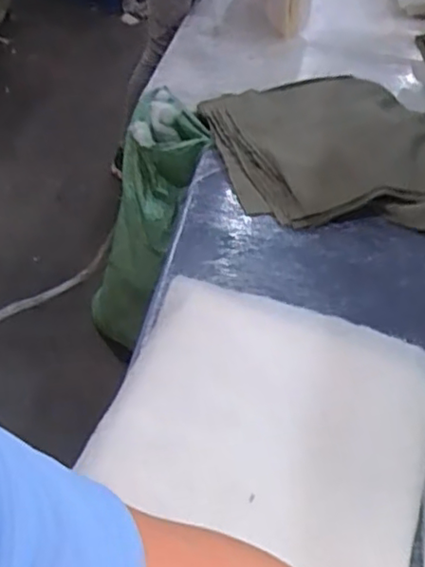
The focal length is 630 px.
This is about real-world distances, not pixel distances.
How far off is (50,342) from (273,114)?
2.988 ft

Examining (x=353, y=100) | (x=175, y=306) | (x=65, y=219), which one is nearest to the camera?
(x=175, y=306)

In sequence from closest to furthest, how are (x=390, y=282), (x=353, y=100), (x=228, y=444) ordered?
(x=228, y=444) → (x=390, y=282) → (x=353, y=100)

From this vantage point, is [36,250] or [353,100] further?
[36,250]

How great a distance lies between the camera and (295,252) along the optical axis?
1.219 metres

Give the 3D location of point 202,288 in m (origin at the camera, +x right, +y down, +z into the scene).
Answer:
(-0.017, 0.008, 1.042)

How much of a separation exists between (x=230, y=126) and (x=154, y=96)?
24.2 centimetres

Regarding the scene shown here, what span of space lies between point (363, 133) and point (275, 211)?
0.285 m

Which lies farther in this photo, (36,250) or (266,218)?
(36,250)

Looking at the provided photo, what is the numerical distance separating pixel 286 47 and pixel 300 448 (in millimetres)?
1254

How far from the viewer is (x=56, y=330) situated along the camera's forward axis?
5.980ft

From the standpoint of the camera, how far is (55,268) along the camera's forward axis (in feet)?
6.529

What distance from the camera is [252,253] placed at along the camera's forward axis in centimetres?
120.0

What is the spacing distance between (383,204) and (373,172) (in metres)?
0.073

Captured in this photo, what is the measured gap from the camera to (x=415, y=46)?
6.197 ft

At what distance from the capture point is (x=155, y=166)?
147.2 cm

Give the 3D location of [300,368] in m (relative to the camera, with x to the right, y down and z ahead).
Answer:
(0.129, 0.124, 0.932)

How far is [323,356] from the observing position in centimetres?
94.6

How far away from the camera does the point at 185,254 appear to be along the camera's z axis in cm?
119.2

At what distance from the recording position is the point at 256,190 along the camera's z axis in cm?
130.0

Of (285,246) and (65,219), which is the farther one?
(65,219)

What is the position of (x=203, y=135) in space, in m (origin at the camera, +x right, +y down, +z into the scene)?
(-0.021, -0.340, 1.442)

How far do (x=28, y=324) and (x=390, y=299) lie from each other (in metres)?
1.109
